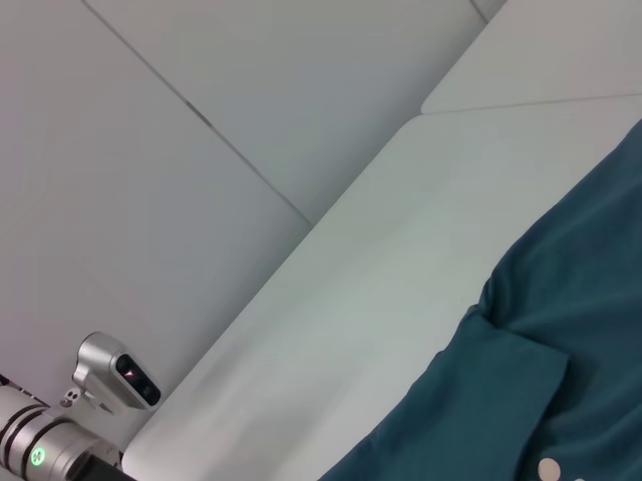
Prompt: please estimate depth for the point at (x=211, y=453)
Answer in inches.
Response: 26.2 in

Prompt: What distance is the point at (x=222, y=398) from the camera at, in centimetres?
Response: 73.8 cm

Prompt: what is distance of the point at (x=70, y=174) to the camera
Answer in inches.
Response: 31.5 in

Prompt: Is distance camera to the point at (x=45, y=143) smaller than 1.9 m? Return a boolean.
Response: True

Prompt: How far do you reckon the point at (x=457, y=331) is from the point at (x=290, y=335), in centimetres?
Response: 30.3 cm

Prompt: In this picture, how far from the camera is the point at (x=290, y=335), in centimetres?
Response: 71.8 cm

